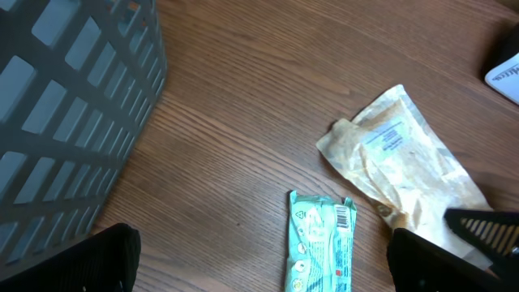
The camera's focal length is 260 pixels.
**If we drive the gripper forward 28 centimetres, do the fingertips stop short of the point where they'd be even with the teal packet?**
no

**Sideways direction to move the gripper away from the grey basket at column 83, row 66?**
right

**Would getting the teal packet to the grey basket at column 83, row 66 involve moving it closer to the camera or farther from the camera?**
closer

